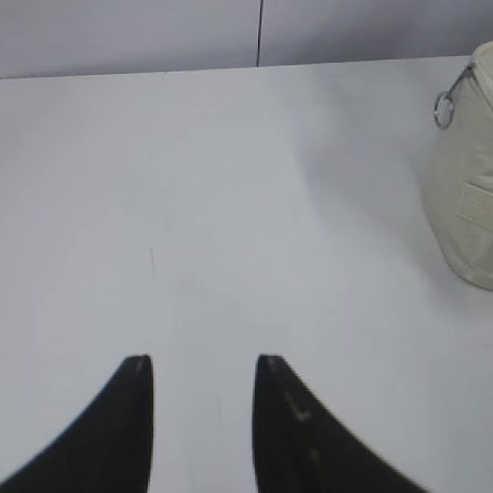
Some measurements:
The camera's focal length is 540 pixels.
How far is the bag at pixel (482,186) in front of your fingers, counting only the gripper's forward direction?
Roughly 29.7 cm ahead of the tips.
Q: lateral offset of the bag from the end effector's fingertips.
About 21.3 cm to the right, I think.
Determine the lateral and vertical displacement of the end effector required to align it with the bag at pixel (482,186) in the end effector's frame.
It's 21.3 cm to the right and 2.8 cm down in the gripper's frame.
